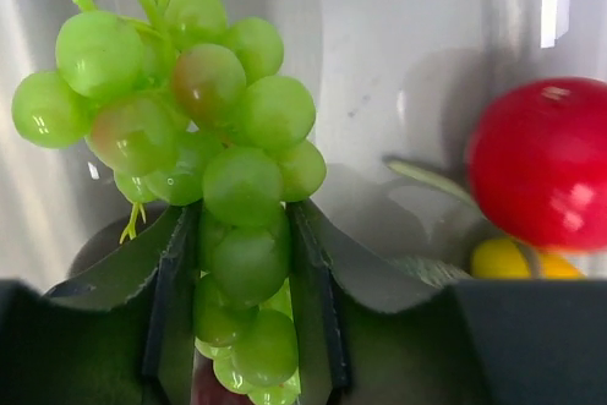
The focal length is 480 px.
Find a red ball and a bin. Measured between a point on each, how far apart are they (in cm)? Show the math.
Red ball: pixel (557, 159), depth ≈ 18.8 cm
Bin: pixel (379, 22), depth ≈ 22.1 cm
Offset in the image plane ≈ 8.7 cm
Depth offset = 22.1 - 18.8 = 3.3 cm
Total distance = √(offset in the image plane² + depth offset²) = √(8.7² + 3.3²) = 9.3 cm
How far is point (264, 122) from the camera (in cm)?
12.0
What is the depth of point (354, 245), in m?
0.097
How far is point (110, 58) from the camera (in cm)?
11.5
